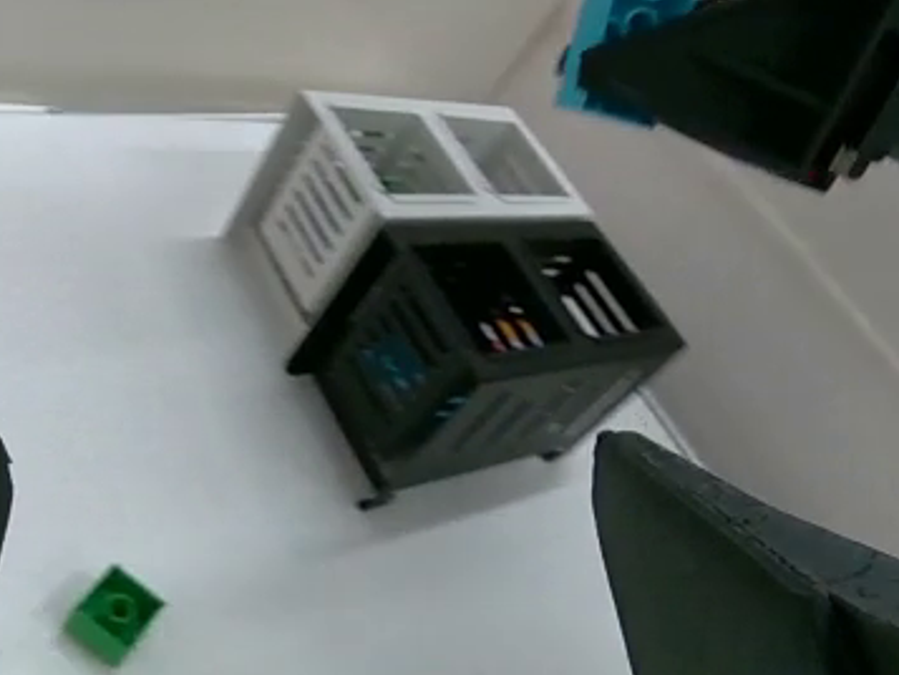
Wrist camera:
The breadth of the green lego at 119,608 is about 0.031 meters.
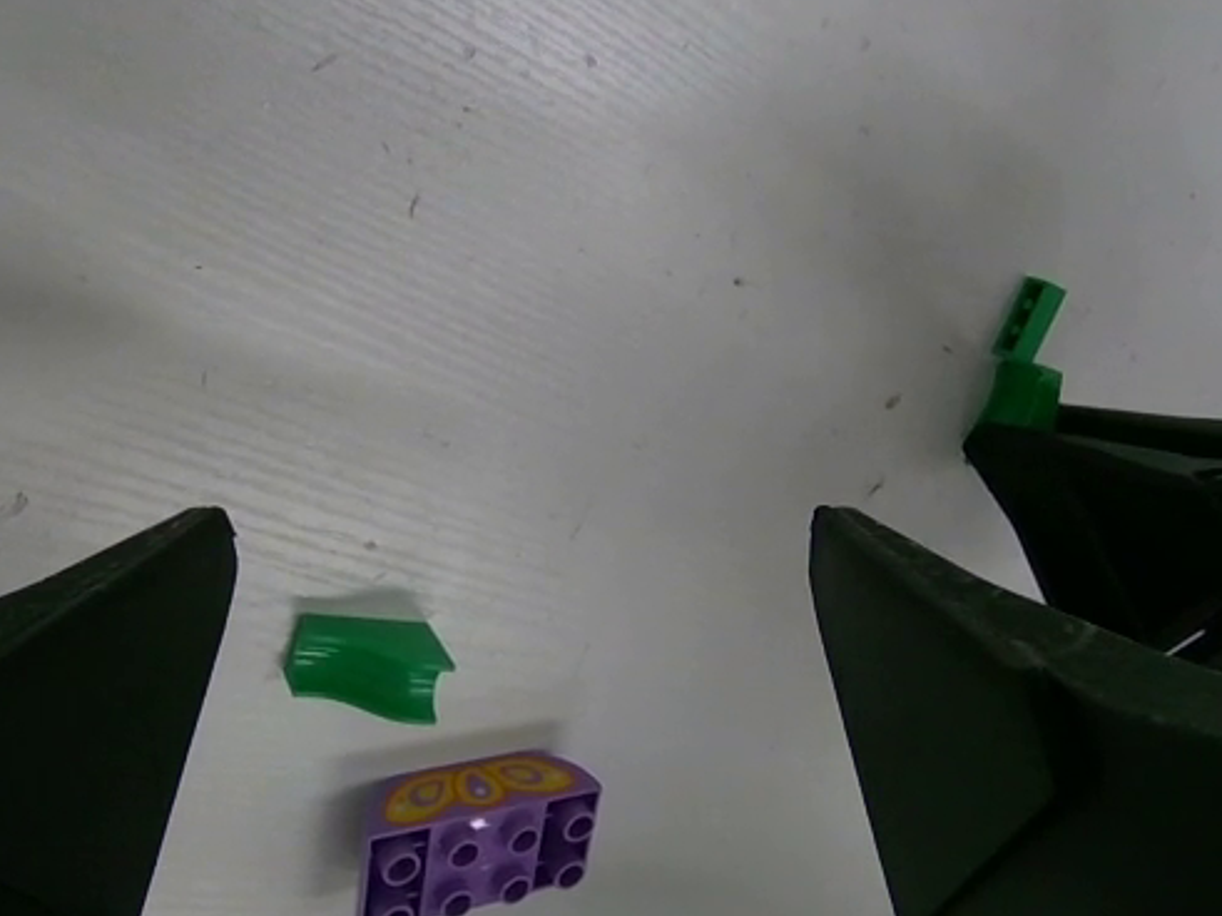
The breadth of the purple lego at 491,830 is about 0.035 meters.
